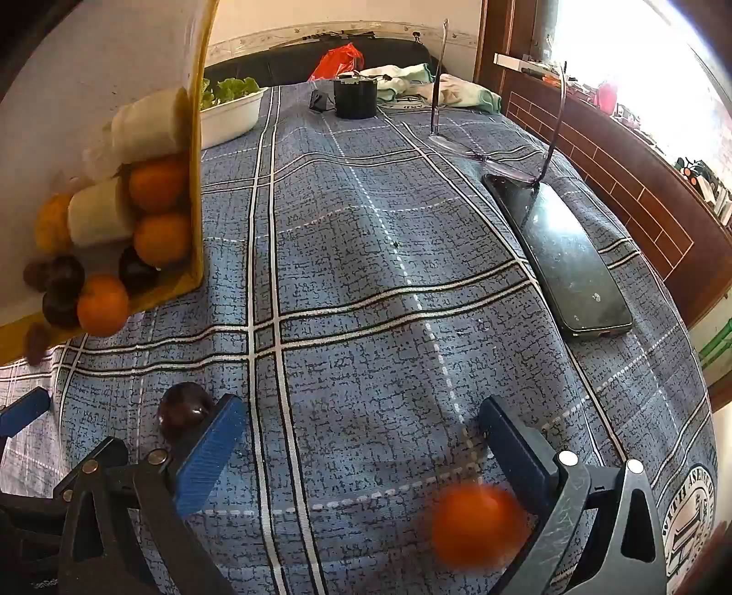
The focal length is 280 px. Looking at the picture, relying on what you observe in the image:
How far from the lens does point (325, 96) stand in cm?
30.6

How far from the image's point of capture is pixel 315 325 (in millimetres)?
135

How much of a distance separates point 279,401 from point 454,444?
75 millimetres

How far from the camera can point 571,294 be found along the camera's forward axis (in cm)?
13.7

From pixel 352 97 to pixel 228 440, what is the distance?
14.80 inches

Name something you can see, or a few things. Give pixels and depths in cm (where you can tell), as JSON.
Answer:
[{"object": "red bag", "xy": [339, 62]}, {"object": "black cup", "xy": [355, 99], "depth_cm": 28.0}, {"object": "blurred orange", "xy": [476, 522]}, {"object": "black phone", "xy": [572, 256], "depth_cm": 15.4}, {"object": "plum", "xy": [183, 410], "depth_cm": 9.2}]

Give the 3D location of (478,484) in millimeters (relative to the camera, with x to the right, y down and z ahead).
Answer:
(46, 66, 90)

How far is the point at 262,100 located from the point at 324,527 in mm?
585

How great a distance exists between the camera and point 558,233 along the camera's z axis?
0.17 metres

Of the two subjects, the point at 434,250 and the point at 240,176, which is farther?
the point at 240,176

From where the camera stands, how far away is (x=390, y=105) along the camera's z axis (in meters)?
0.34

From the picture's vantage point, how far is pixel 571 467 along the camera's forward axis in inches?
2.07

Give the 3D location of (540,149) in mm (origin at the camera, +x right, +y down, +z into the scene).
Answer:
(212, -197, 240)

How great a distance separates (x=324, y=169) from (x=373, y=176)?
0.141 feet

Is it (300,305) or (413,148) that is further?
(413,148)

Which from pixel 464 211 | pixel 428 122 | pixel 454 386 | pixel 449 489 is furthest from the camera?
pixel 428 122

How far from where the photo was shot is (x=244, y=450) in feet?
0.33

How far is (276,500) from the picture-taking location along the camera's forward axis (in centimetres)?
8.8
